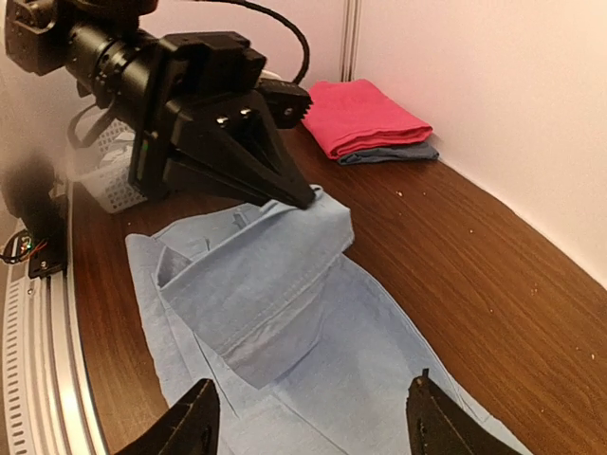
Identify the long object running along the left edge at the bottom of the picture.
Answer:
It is a silver-coloured metal rail with grooves along its length.
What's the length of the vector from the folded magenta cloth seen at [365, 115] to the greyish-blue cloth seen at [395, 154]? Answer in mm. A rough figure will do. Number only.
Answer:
111
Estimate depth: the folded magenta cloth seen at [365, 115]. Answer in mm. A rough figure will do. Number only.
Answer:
640
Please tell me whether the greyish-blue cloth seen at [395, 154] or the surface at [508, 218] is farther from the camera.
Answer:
greyish-blue cloth seen at [395, 154]
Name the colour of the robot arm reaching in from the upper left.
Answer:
Black
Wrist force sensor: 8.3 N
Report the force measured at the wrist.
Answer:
8.3 N
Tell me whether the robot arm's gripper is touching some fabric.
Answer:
Yes, the gripper is holding up part of a piece of fabric.
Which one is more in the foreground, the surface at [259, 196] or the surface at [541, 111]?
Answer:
surface at [259, 196]
